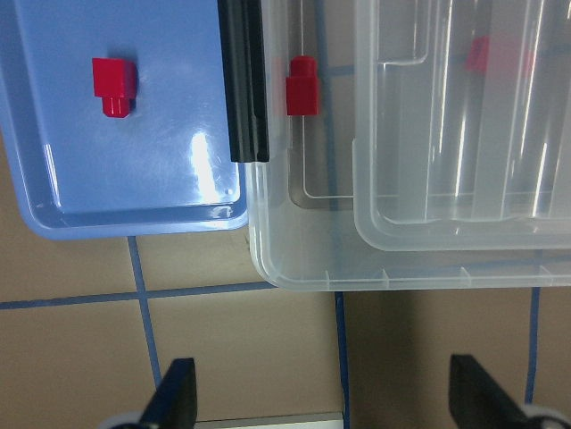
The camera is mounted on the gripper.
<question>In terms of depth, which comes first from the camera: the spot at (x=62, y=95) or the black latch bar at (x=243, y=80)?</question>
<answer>black latch bar at (x=243, y=80)</answer>
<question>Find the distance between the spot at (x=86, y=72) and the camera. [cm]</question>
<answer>43.6</answer>
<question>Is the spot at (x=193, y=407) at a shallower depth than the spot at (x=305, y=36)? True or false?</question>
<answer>True</answer>
